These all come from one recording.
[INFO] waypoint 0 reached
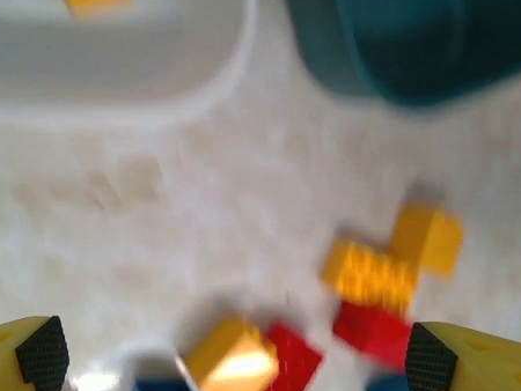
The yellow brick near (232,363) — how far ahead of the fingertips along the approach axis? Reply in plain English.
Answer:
In the gripper's forward direction, the gap from the tips to the yellow brick near (232,363) measures 11 cm.
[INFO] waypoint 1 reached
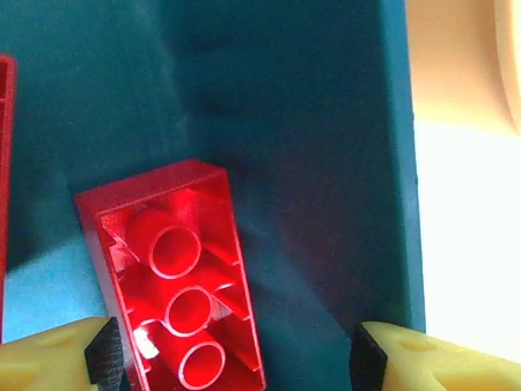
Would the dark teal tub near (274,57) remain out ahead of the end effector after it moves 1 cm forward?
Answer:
Yes
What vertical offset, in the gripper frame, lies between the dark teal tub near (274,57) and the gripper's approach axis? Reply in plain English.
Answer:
The TCP, moving up or down in the tool frame to center on the dark teal tub near (274,57), needs to go 5 cm up.
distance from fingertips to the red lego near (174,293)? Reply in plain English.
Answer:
The distance from the fingertips to the red lego near (174,293) is 2 cm.
